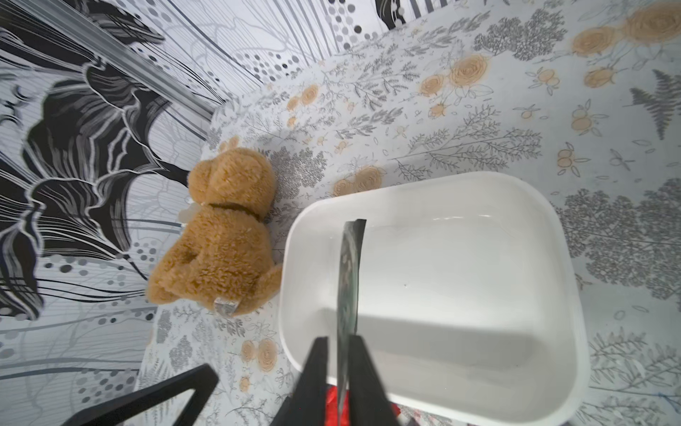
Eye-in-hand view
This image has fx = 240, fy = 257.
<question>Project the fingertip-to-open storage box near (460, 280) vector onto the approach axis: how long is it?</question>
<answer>about 11.6cm</answer>
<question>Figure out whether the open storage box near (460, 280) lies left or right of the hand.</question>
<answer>right</answer>
